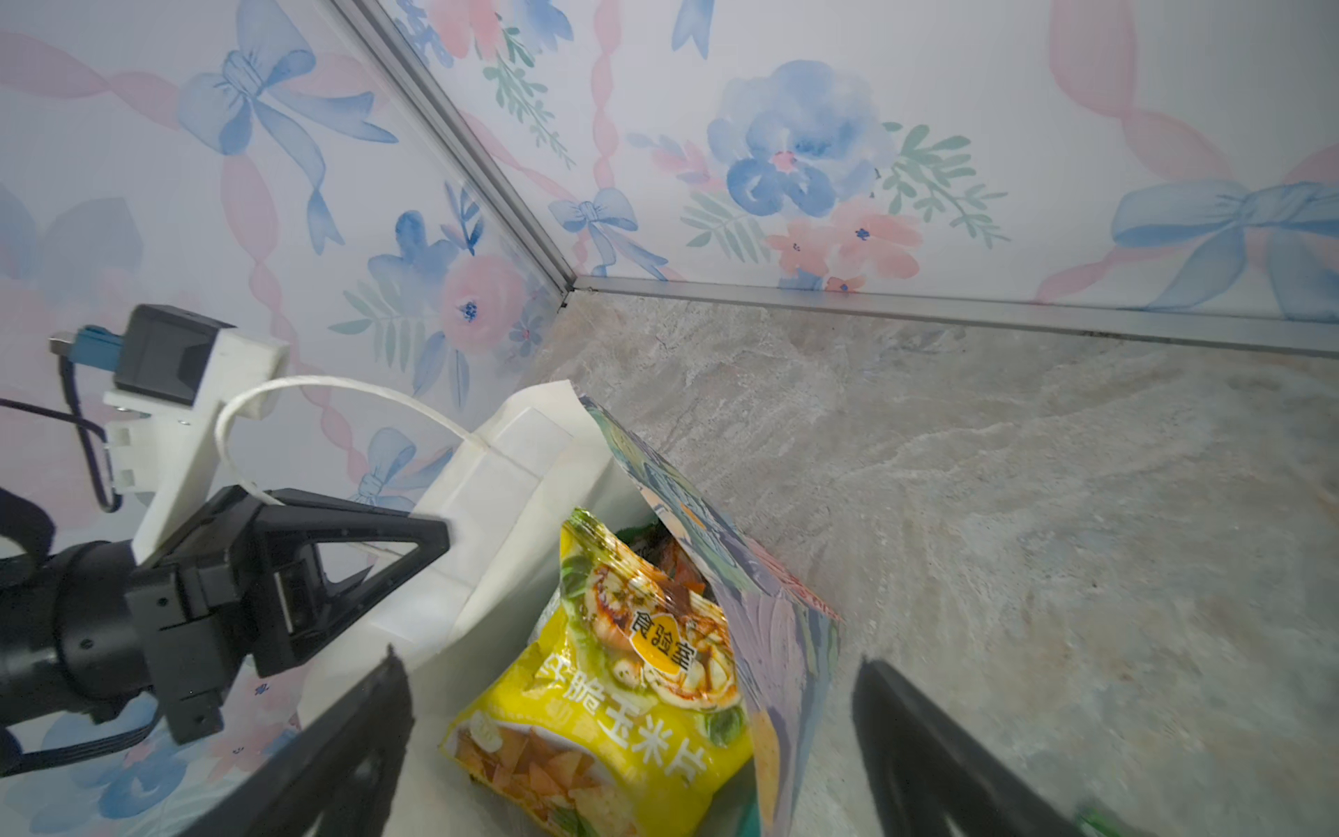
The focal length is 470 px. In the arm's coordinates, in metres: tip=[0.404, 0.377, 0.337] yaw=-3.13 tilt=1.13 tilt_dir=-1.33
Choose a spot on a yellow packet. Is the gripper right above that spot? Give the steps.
Yellow packet: at (607, 734)
Where the gripper would land: (829, 744)
Offset right in the picture: about -0.067 m
Offset up in the picture: about 0.000 m
Picture right, in the arm's axes = (cos(yaw), sin(yaw)) = (cos(-3.13), sin(-3.13)) = (-1.000, -0.012)
Picture up, in the arm's axes = (-sin(yaw), cos(yaw)) = (0.012, -1.000)
Move = offset right * picture right + offset up * picture up = -0.067 * (-1.000, -0.012) + 0.000 * (0.012, -1.000) = (0.067, 0.001) m
Target = tip + move = (0.404, 0.377) + (0.067, 0.001) = (0.471, 0.378) m
Distance to move = sqrt(0.067^2 + 0.001^2) = 0.067 m
Lined up (within 0.02 m)? 0.067 >= 0.02, so no
